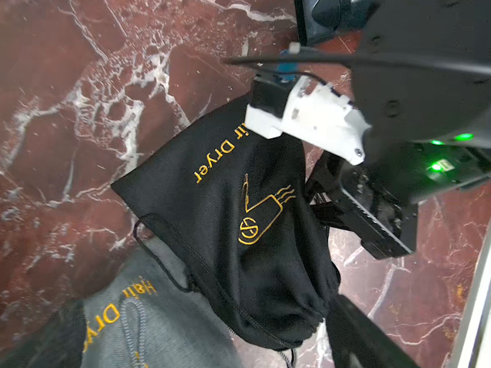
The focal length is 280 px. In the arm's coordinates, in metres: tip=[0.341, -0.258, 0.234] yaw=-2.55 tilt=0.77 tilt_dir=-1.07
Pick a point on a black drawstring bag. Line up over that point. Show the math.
Black drawstring bag: pixel (216, 192)
Spot straight below the gripper: (190, 269)
Gap right in the image ≈ 0.021 m
Gap up in the image ≈ 0.057 m
Image right, in the arm's axes = (cos(yaw), sin(yaw)) = (cos(-2.55), sin(-2.55)) = (-0.830, -0.558)
Image up, in the arm's axes = (-sin(yaw), cos(yaw)) = (0.558, -0.830)
Move = gap right · image right + gap up · image up = 0.021 · (-0.830, -0.558) + 0.057 · (0.558, -0.830) = (0.014, -0.059) m
New position = tip + move = (0.341, -0.258) + (0.014, -0.059) = (0.355, -0.317) m
Length of the move = √(0.014² + (-0.059)²) = 0.061 m
Lined up before moving (within 0.02 m)? 0.061 ≥ 0.02, so no
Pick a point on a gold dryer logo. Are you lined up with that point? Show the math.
Gold dryer logo: pixel (263, 213)
Spot straight below the gripper: (190, 269)
Gap right in the image ≈ 0.063 m
Gap up in the image ≈ 0.042 m
Image right, in the arm's axes = (cos(yaw), sin(yaw)) = (cos(-2.55), sin(-2.55)) = (-0.830, -0.558)
Image up, in the arm's axes = (-sin(yaw), cos(yaw)) = (0.558, -0.830)
Move = gap right · image right + gap up · image up = 0.063 · (-0.830, -0.558) + 0.042 · (0.558, -0.830) = (-0.029, -0.070) m
New position = tip + move = (0.341, -0.258) + (-0.029, -0.070) = (0.312, -0.328) m
Length of the move = √((-0.029)² + (-0.070)²) = 0.076 m
Lined up (within 0.02 m)? 0.076 ≥ 0.02, so no
